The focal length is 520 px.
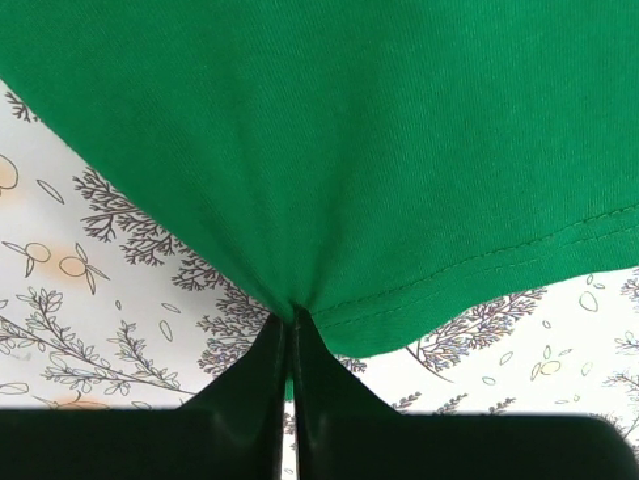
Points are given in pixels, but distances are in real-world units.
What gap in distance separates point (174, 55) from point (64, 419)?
3.29 inches

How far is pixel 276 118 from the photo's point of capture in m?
0.111

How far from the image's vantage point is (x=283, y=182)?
0.120m

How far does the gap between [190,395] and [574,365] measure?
133 millimetres

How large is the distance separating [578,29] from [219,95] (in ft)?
0.243

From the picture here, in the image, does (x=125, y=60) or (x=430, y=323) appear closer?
(x=125, y=60)

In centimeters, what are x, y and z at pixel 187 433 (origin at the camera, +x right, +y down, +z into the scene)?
(-0.8, 1.2, 3.3)

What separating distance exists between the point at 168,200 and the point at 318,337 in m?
0.048

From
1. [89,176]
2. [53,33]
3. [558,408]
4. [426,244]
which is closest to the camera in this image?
[53,33]

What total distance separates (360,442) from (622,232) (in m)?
0.135

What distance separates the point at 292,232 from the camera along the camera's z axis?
12.7 cm

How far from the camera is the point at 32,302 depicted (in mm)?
136

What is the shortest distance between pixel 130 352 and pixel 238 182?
0.070 m

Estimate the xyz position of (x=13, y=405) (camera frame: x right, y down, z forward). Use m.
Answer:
(-0.101, 0.055, 0.162)

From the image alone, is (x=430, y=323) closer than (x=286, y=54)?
No

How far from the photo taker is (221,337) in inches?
6.02

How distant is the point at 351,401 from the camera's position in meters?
0.081

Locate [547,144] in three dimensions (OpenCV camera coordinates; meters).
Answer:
(0.053, -0.022, 0.122)

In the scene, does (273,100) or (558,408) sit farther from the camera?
(558,408)

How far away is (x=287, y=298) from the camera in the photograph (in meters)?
0.135

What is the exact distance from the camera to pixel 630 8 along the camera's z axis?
105mm

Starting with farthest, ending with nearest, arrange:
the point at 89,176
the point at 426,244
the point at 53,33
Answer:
the point at 426,244
the point at 89,176
the point at 53,33

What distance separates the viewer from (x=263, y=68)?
0.104 m
